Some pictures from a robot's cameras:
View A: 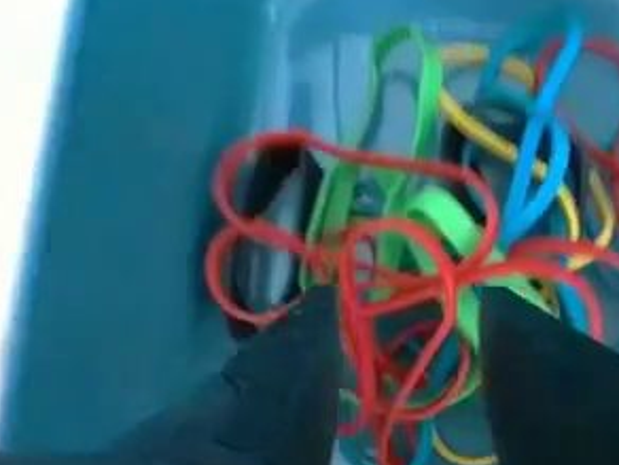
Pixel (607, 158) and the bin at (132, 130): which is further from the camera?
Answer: Pixel (607, 158).
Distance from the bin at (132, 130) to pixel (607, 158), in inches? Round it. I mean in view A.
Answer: 5 in.
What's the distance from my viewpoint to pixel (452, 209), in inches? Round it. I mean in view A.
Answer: 6 in.
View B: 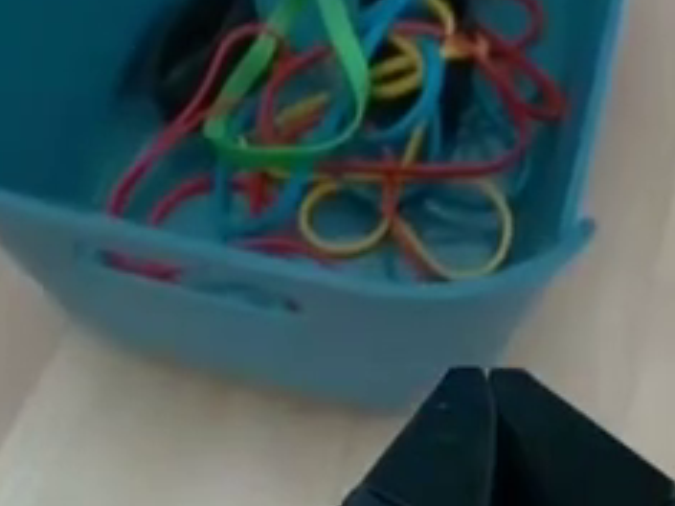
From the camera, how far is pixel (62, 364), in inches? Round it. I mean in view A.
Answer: 5 in.
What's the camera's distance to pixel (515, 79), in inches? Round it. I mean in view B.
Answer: 11 in.
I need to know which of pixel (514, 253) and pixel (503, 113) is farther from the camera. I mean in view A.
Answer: Pixel (503, 113).
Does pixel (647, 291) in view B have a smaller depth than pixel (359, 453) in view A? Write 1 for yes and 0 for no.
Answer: 0
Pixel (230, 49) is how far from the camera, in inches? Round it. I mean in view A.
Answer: 7 in.
